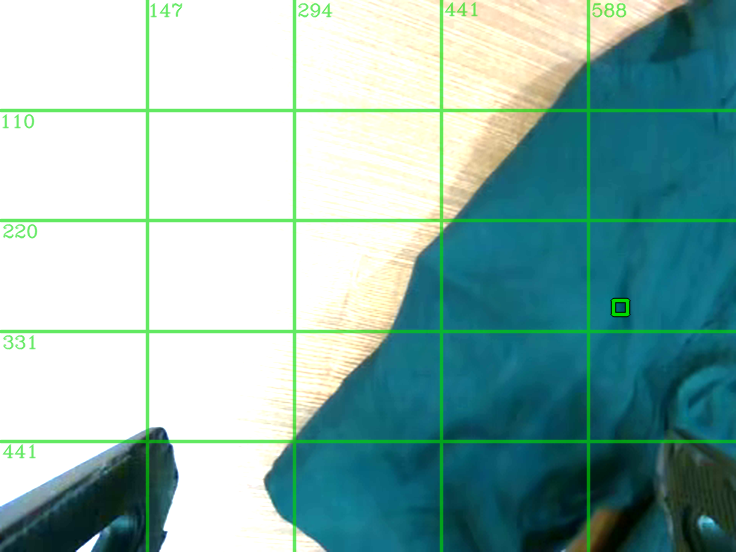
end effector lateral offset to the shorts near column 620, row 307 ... 5.9 in right
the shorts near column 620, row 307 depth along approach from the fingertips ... 10.0 in
